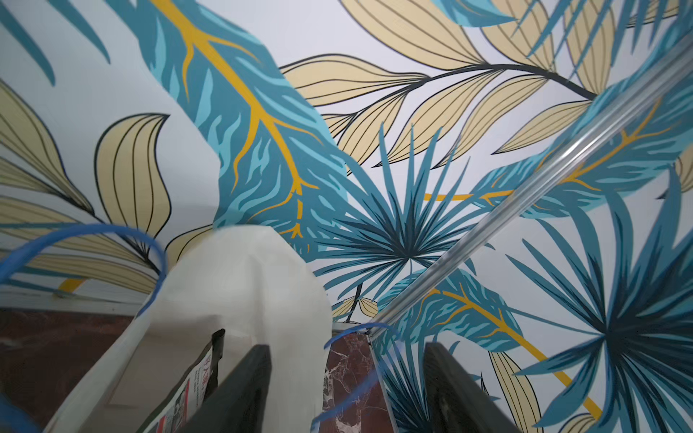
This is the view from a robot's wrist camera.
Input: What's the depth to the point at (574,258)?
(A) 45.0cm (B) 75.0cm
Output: (A)
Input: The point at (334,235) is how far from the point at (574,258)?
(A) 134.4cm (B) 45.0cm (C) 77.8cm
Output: (B)
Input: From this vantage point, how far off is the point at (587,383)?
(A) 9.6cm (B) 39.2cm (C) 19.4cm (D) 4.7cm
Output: (B)
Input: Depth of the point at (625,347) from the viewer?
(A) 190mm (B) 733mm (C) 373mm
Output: (C)
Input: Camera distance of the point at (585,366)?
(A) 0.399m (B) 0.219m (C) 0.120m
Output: (A)
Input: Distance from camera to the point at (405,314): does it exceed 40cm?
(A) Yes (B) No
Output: (A)
